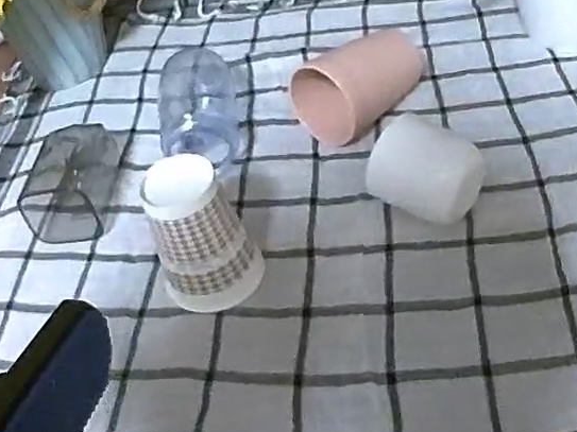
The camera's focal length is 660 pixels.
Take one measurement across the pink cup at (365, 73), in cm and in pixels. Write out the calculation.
True span ≈ 11.8 cm
Edge pixels: (303, 125), (408, 38)
Span in pixels = √((408 − 303)² + (125 − 38)²) = 136 px
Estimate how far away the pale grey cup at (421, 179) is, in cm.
45.4
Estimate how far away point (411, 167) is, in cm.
44.0
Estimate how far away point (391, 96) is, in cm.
55.1
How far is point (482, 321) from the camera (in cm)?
39.4
